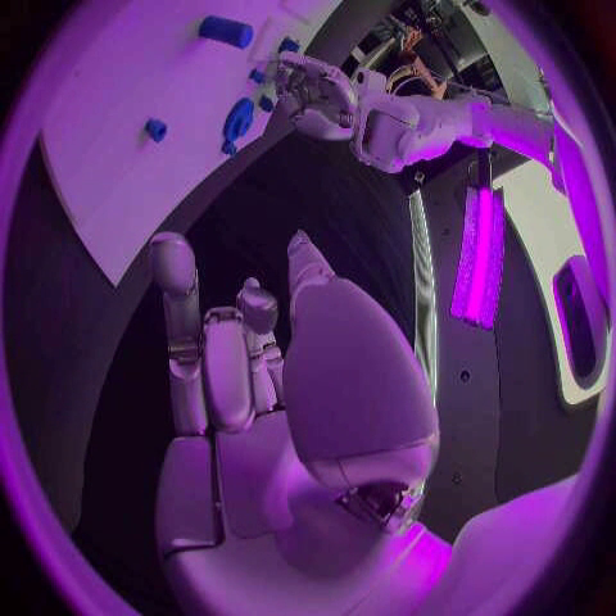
* **straight-line distance the surface at (x=209, y=193) to the surface at (x=248, y=154):** 0.14 metres
* **measured distance the surface at (x=184, y=173) to the surface at (x=413, y=208):** 3.16 metres
* **viewer distance to the surface at (x=421, y=298):** 1.67 metres
* **greater camera distance (the surface at (x=248, y=154), the surface at (x=184, y=173)):** the surface at (x=248, y=154)
* **the surface at (x=209, y=193) depth from viewpoint:** 0.30 metres
* **line length the surface at (x=211, y=155) to the surface at (x=424, y=297):** 2.06 metres
* **the surface at (x=211, y=155) range from camera:** 0.21 metres
